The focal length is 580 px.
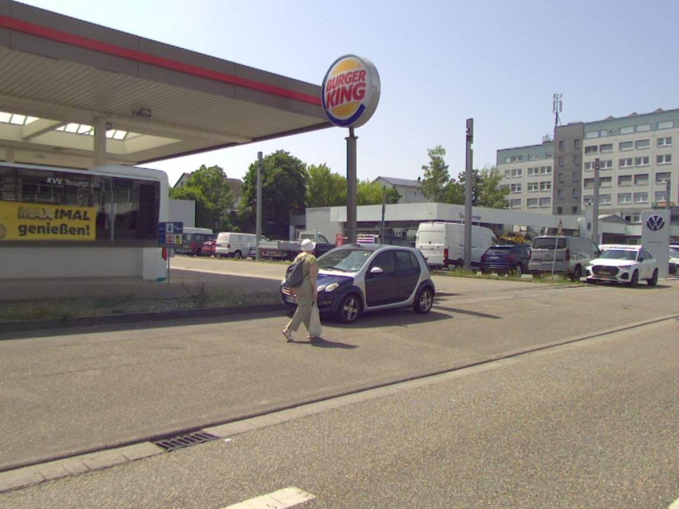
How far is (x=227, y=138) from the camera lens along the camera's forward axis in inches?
812

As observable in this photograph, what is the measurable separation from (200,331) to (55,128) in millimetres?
14198

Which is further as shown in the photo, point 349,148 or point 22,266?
point 349,148

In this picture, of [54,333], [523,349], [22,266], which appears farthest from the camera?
[22,266]

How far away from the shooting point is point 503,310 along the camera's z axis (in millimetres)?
14001

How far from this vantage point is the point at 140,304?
37.9 feet

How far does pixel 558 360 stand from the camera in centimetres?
867

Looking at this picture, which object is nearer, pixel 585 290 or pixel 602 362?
pixel 602 362

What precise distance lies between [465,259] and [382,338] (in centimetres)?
2071

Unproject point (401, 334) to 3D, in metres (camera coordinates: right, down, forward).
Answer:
(1.07, 1.35, 10.19)

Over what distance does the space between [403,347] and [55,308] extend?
254 inches

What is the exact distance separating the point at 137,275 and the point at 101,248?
42.4 inches

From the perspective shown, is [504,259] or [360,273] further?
[504,259]

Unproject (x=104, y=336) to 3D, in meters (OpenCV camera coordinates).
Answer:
(-3.59, 1.20, 8.49)

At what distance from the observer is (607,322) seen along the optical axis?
13.2m

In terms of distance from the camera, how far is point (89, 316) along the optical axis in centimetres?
928

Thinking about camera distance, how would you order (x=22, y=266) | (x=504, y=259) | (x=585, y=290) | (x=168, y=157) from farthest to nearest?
(x=504, y=259)
(x=168, y=157)
(x=585, y=290)
(x=22, y=266)

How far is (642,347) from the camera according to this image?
9.90m

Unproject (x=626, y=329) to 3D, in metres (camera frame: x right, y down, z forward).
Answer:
(5.94, 1.51, 12.53)

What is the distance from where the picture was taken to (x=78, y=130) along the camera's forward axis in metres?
23.4

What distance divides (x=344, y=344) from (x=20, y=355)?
463 cm

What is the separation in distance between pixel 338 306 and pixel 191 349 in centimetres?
357

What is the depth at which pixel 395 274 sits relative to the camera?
12068mm
